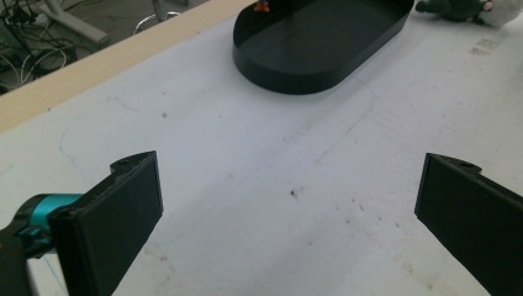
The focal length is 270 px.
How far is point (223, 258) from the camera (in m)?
0.201
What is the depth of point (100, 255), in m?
0.060
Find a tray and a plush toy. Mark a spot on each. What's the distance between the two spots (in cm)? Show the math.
Tray: at (304, 43), depth: about 35.5 cm
Plush toy: at (484, 15), depth: about 37.6 cm
Difference in the image plane: about 26.3 cm
Depth difference = 37.6 - 35.5 = 2.1 cm
Total distance = sqrt(difference in the image plane^2 + depth difference^2) = sqrt(26.3^2 + 2.1^2) = 26.4 cm
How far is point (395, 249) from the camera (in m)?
0.208
